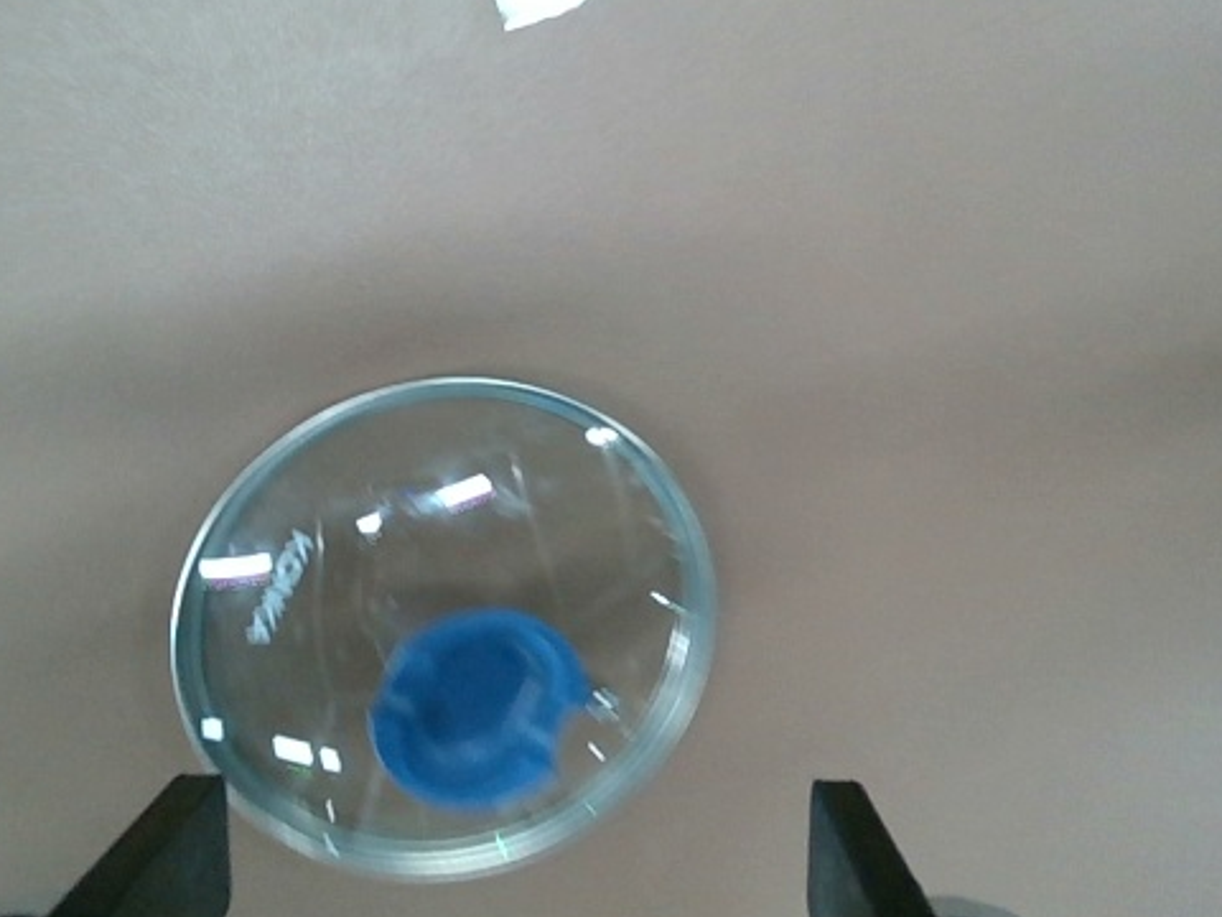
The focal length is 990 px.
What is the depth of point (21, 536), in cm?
28.0
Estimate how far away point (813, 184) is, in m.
0.311
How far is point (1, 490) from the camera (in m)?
0.275
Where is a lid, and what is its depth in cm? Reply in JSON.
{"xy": [400, 732], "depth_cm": 26.8}
